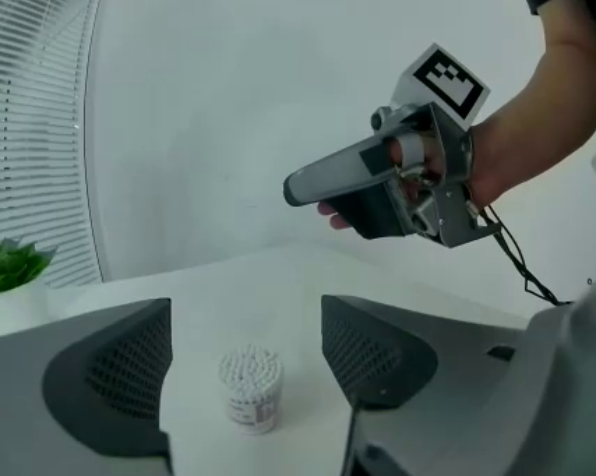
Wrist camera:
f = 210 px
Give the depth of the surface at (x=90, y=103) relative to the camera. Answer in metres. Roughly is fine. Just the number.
0.33
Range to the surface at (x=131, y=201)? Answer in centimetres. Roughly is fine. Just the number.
54
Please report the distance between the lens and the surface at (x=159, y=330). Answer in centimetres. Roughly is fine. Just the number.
7
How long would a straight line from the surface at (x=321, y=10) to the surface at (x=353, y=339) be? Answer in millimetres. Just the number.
830
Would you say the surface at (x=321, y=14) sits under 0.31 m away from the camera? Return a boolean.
False
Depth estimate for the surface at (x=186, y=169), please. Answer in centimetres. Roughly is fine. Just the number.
63
